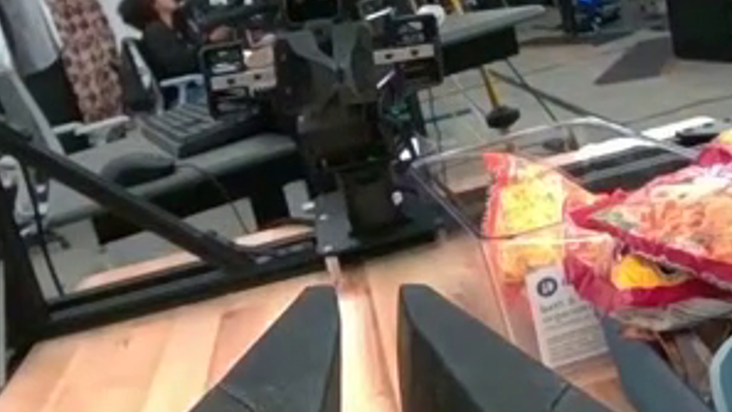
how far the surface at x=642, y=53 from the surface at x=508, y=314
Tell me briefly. About 5133 millimetres, straight-line.
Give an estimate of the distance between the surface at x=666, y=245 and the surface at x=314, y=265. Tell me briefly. Roughly 456 millimetres.
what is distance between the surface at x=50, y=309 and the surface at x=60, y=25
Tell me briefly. It's about 5034 millimetres.
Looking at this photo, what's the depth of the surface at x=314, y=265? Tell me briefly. Approximately 767 millimetres.
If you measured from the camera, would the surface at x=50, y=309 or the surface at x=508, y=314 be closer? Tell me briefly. Pretty sure it's the surface at x=508, y=314.
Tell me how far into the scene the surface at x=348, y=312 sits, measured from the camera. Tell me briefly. Somewhere near 655 millimetres.
